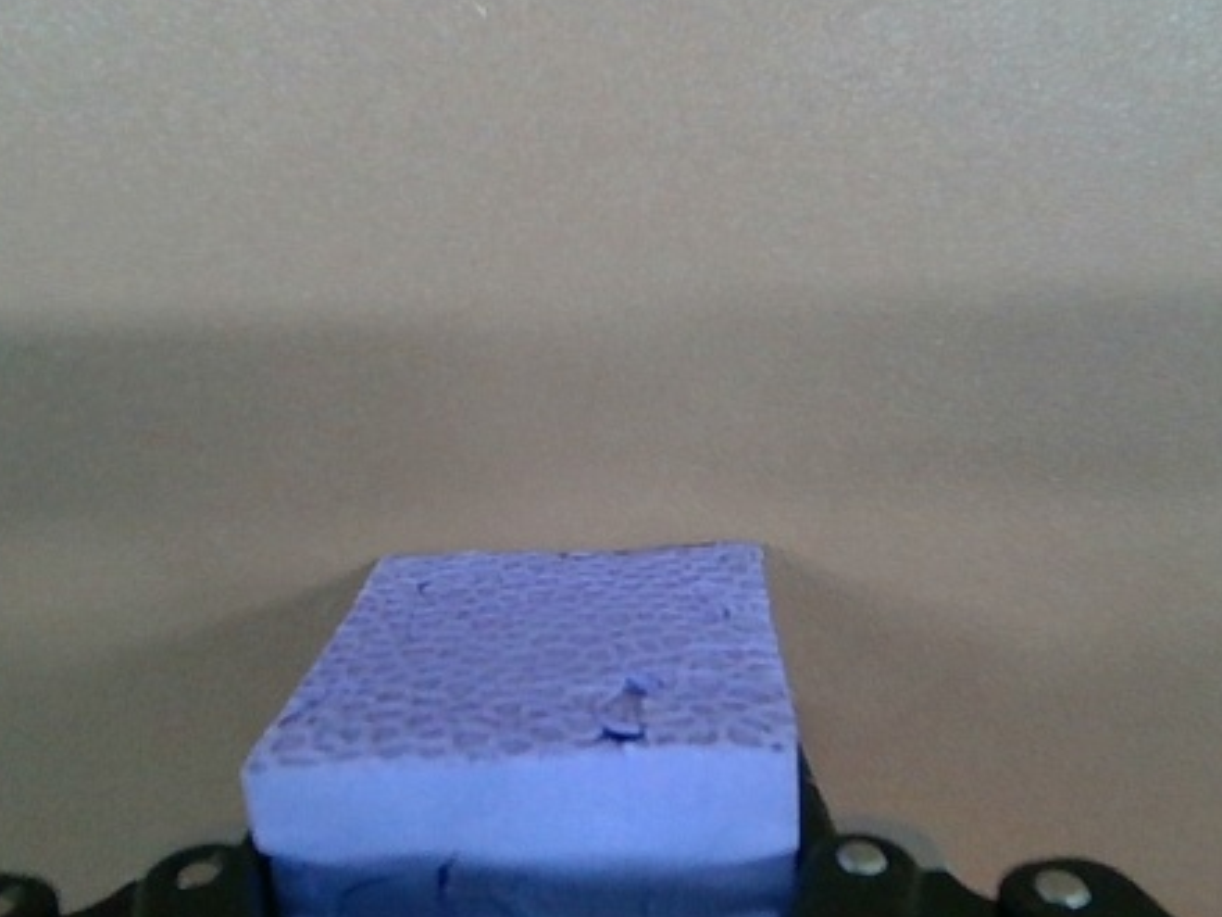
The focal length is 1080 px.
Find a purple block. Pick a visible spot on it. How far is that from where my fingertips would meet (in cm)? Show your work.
Where the fingertips would meet: at (560, 751), depth ≈ 16.4 cm
Purple block: at (523, 787), depth ≈ 10.9 cm
Forward = object depth - fingertip depth = 10.9 - 16.4 = -5.5 cm
Right of the fingertips ≈ 0.0 cm
Down from the fingertips ≈ -1.6 cm
Total distance = √(forward² + right² + down²) = √((-5.5)² + 0.0² + (-1.6)²) = 5.7 cm
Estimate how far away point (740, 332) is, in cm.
16.4
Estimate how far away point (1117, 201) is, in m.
0.161
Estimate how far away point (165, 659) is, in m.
0.174
